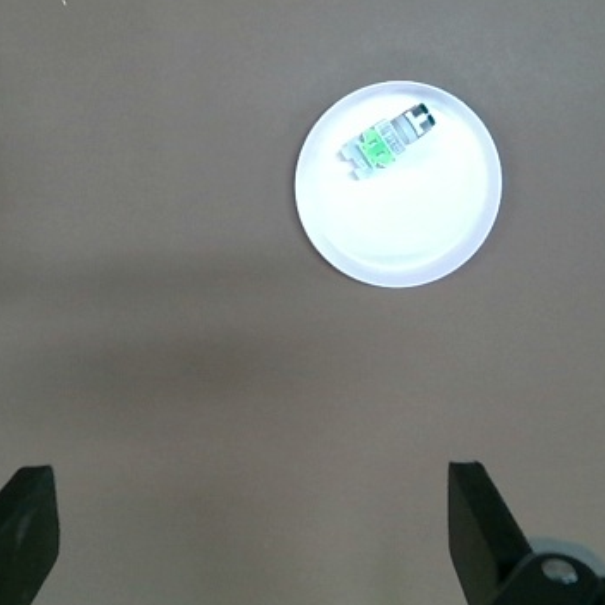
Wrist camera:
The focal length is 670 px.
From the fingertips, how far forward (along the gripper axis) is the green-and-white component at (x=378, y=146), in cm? The green-and-white component at (x=378, y=146): 42.7 cm.
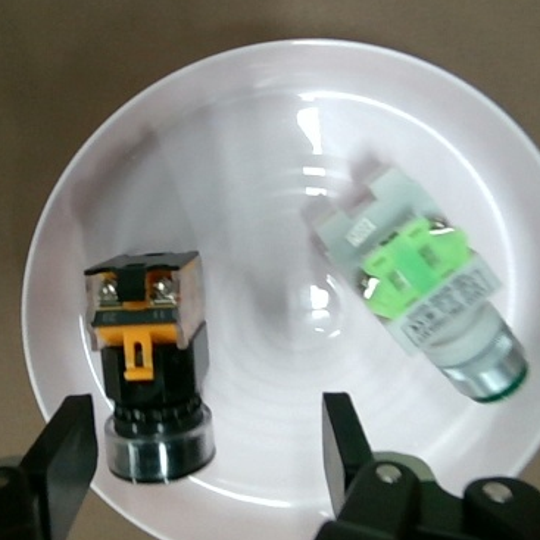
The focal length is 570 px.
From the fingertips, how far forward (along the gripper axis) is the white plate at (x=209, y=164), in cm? The white plate at (x=209, y=164): 3.3 cm.
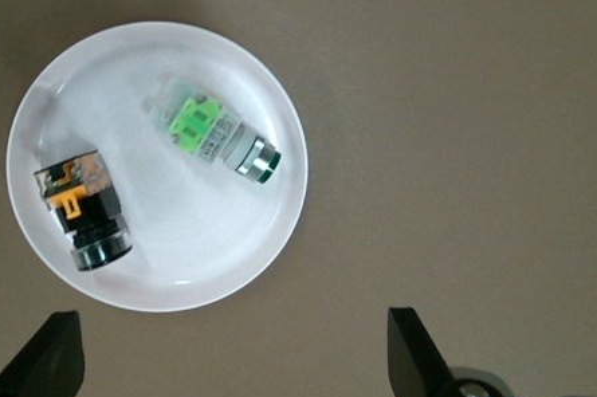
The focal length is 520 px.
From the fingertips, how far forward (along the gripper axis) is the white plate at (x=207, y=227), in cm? The white plate at (x=207, y=227): 18.0 cm.
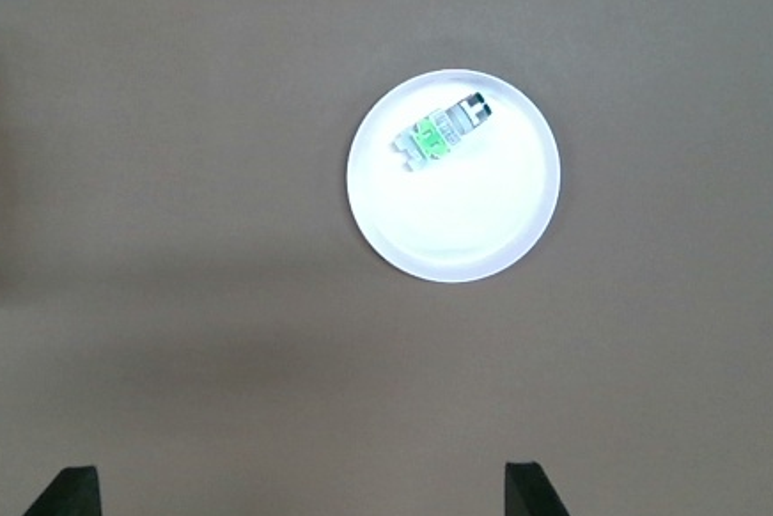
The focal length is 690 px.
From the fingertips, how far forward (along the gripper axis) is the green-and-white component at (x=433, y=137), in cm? The green-and-white component at (x=433, y=137): 42.7 cm.
